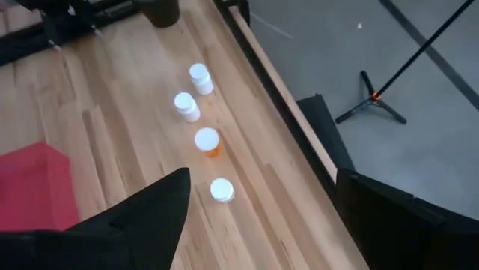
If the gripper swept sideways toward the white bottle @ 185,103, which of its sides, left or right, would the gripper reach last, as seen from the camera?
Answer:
left
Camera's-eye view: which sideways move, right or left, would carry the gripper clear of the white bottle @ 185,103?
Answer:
right
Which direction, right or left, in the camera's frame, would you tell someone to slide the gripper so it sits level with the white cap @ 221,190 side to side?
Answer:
left
